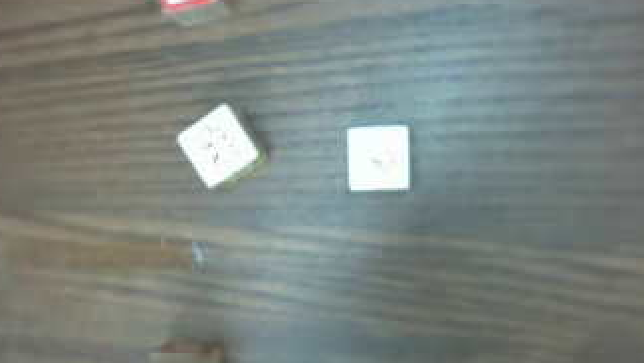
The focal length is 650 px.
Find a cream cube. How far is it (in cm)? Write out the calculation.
Position in the image: (220, 145)
Edge pixels: (201, 119), (240, 176)
Apparent size = √((240 − 201)² + (176 − 119)²) = 69 px
Physical size ≈ 3.4 cm
Distance = focal length × physical size / apparent size = 650 × 3.4 / 69 = 32.0 cm
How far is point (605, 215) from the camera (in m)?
0.324
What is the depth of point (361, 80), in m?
0.336
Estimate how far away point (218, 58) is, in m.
0.345
